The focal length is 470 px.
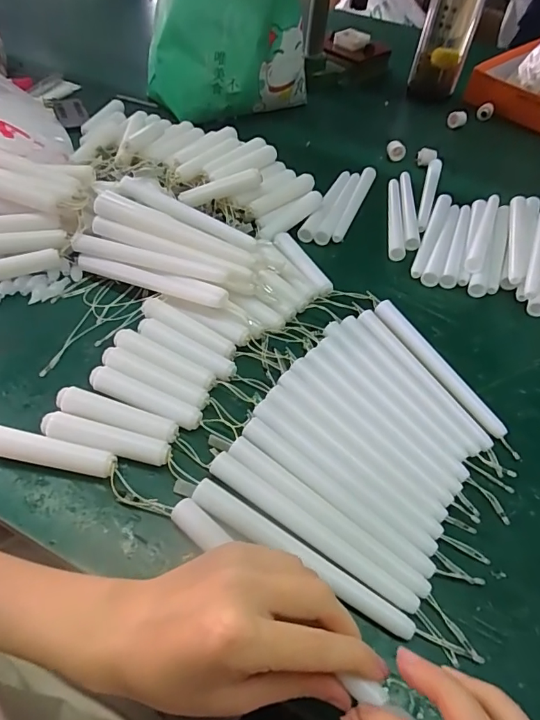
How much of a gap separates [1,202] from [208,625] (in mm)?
436

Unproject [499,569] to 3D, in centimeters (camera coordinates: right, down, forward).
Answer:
(14.5, 13.2, 29.7)

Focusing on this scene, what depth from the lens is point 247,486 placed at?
12.37 inches

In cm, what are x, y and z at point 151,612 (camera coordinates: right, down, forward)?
(-5.6, 12.1, 22.3)

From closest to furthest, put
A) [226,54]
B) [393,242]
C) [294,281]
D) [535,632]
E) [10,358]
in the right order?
[535,632] < [10,358] < [294,281] < [393,242] < [226,54]

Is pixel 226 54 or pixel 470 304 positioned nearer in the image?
pixel 470 304

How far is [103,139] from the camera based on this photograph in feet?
1.891

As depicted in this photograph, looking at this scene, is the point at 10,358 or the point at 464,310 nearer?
the point at 10,358

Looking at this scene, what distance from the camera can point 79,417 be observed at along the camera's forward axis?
0.332 metres

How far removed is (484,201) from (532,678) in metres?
0.470

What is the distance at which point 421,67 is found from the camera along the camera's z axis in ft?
2.459

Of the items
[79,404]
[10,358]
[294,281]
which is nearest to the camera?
[79,404]

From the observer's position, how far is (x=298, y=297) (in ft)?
1.408

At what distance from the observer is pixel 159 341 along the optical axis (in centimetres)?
38.6

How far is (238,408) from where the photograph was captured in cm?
37.0

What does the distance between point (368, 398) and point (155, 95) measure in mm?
577

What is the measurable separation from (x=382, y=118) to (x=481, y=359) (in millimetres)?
504

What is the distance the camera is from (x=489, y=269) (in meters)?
0.465

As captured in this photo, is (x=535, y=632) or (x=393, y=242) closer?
(x=535, y=632)

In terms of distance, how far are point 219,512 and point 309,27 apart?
731mm

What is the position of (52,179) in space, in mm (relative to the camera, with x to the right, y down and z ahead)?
(-218, -181, 464)

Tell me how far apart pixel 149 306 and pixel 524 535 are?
1.098 ft

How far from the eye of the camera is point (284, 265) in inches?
17.53
